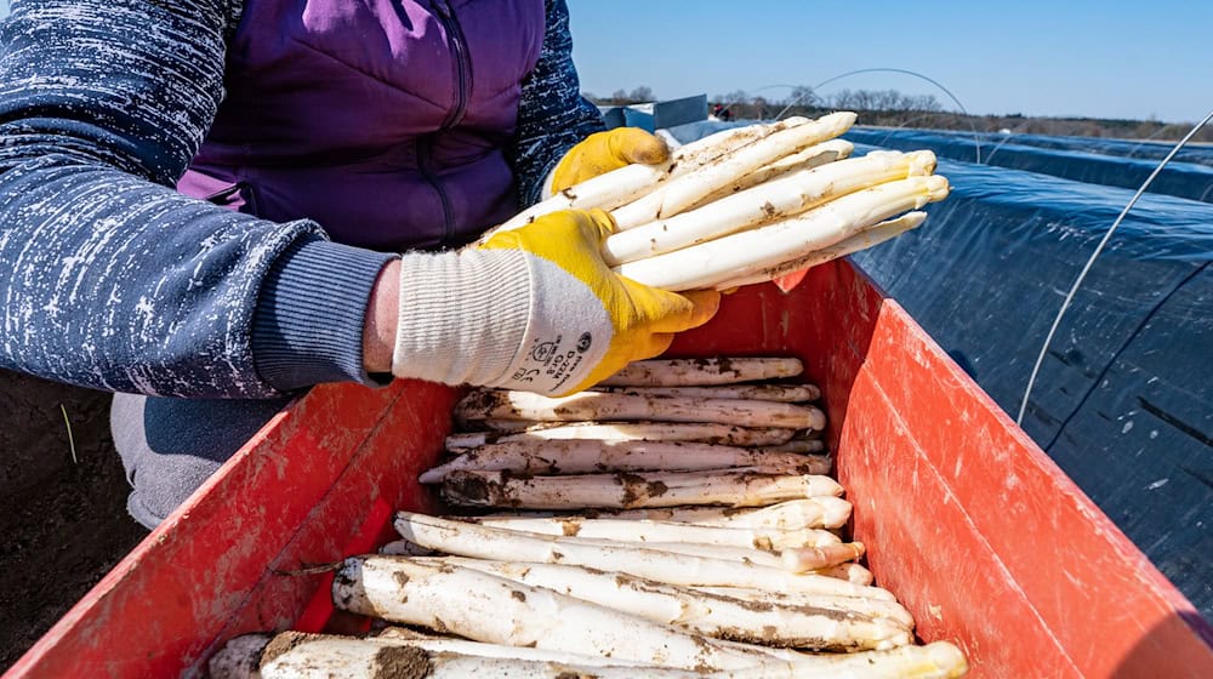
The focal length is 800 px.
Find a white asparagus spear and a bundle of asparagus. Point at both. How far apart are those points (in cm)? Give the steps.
White asparagus spear: at (611, 559), depth ≈ 38.8 cm
Bundle of asparagus: at (753, 206), depth ≈ 41.2 cm
Gap across the image ≈ 19.1 cm
Depth gap = 41.2 - 38.8 = 2.4 cm
Straight-line distance = √(gap across the image² + depth gap²) = √(19.1² + 2.4²) = 19.3 cm
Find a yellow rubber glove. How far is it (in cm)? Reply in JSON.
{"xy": [588, 307], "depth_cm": 36.9}
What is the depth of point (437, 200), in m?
0.551
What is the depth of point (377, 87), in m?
0.474
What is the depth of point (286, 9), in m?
0.432
